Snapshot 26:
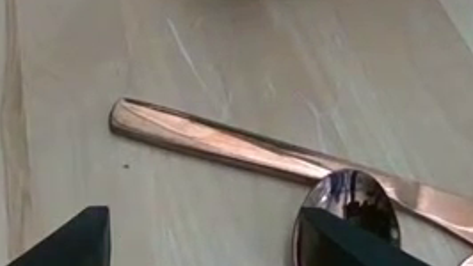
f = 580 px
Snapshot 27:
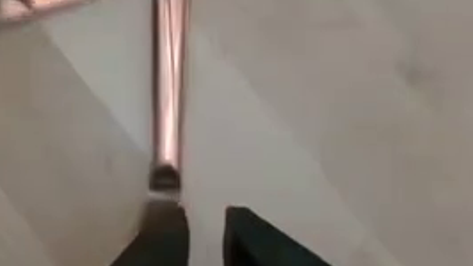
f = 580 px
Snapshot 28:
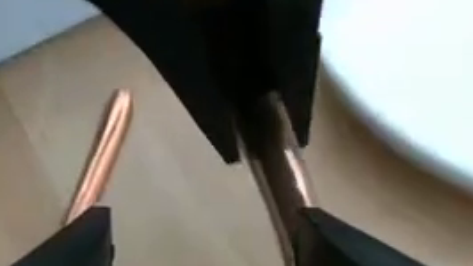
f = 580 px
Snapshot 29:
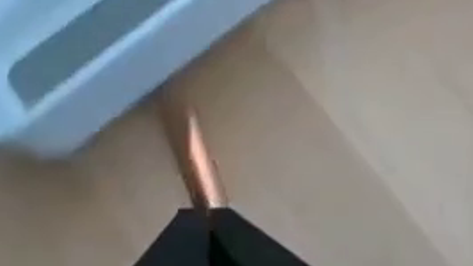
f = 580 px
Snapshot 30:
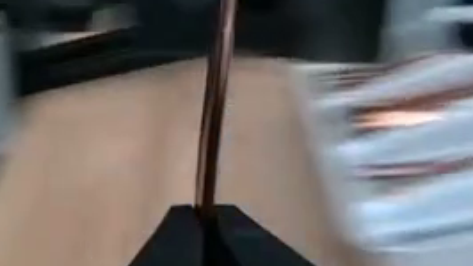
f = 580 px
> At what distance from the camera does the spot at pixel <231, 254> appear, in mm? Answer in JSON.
{"answer_mm": 84}
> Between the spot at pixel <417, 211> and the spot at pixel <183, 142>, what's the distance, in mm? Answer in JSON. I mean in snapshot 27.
{"answer_mm": 87}
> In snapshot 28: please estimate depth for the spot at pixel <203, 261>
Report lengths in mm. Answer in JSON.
{"answer_mm": 202}
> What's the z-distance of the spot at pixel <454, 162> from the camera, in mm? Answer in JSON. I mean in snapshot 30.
{"answer_mm": 408}
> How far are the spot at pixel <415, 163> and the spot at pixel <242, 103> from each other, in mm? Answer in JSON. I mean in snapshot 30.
{"answer_mm": 177}
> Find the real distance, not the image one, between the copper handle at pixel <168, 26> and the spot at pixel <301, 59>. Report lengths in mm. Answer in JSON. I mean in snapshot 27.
{"answer_mm": 51}
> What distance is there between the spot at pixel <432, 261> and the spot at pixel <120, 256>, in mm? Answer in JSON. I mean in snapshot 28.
{"answer_mm": 108}
